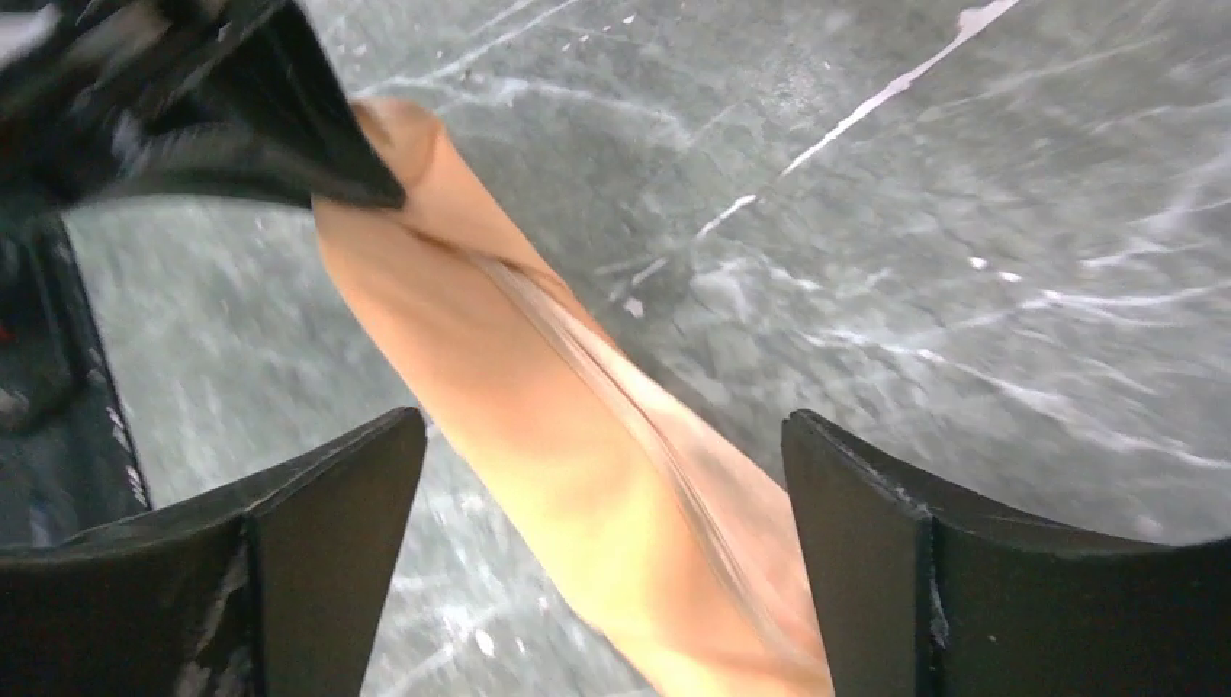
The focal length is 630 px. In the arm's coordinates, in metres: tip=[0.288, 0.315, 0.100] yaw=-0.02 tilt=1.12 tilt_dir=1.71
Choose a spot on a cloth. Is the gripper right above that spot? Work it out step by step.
Cloth: at (652, 519)
Where the gripper would land: (684, 446)
Gap right in the picture ≈ -0.011 m
Gap up in the picture ≈ -0.025 m
Picture right, in the arm's axes = (cos(yaw), sin(yaw)) = (cos(-0.02), sin(-0.02)) = (1.000, -0.020)
Picture up, in the arm's axes = (-sin(yaw), cos(yaw)) = (0.020, 1.000)
Move = gap right * picture right + gap up * picture up = -0.011 * (1.000, -0.020) + (-0.025) * (0.020, 1.000) = (-0.011, -0.025) m
Target = tip + move = (0.288, 0.315) + (-0.011, -0.025) = (0.277, 0.290) m
Length of the move = sqrt((-0.011)^2 + (-0.025)^2) = 0.027 m
Lined up (within 0.02 m)? 0.027 >= 0.02, so no
